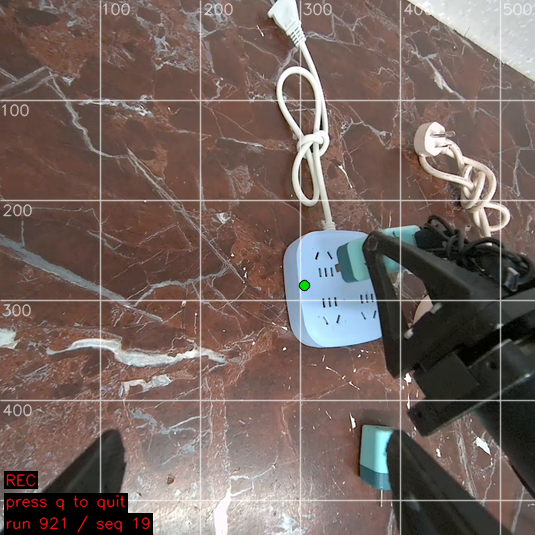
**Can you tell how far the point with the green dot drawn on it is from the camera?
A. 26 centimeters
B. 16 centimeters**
A

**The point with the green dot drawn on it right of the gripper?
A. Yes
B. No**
A

